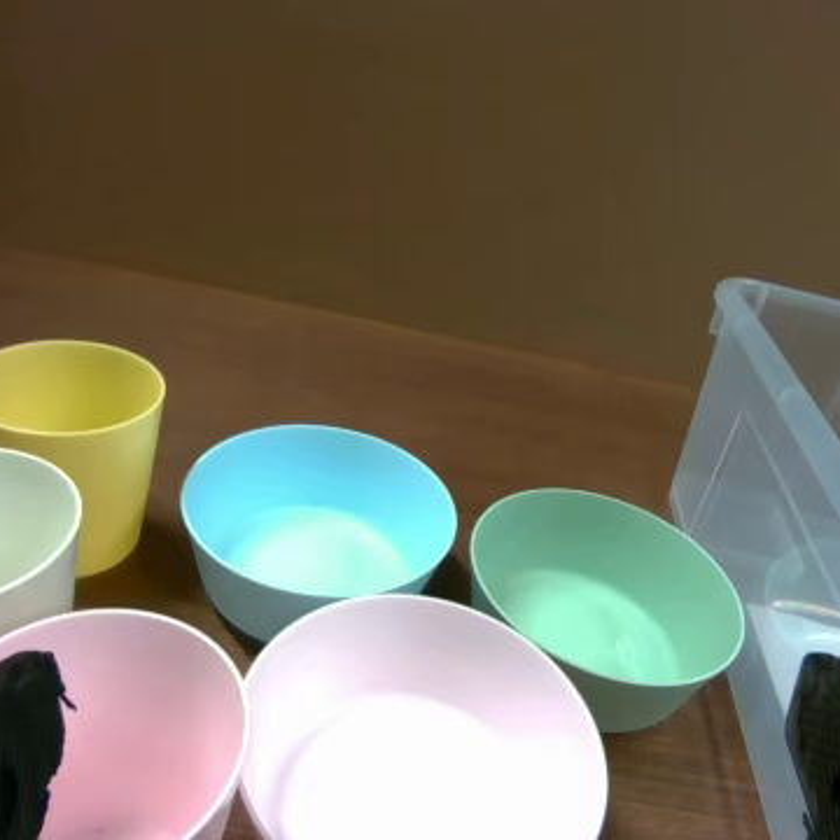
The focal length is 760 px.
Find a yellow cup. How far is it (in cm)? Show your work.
Pixel: (59, 397)
Endpoints: (15, 346), (145, 504)
Size in pixels = sqrt((145 - 15)^2 + (504 - 346)^2) = 205 px
Actual size ≈ 8.6 cm
Depth = focal length * actual size / size in pixels = 760 * 8.6 / 205 = 31.9 cm
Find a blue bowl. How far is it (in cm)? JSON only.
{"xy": [318, 512], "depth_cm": 38.8}
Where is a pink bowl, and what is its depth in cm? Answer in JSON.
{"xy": [425, 743], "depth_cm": 28.0}
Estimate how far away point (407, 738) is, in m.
0.280
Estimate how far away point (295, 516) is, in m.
0.383
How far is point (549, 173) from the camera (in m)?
0.560
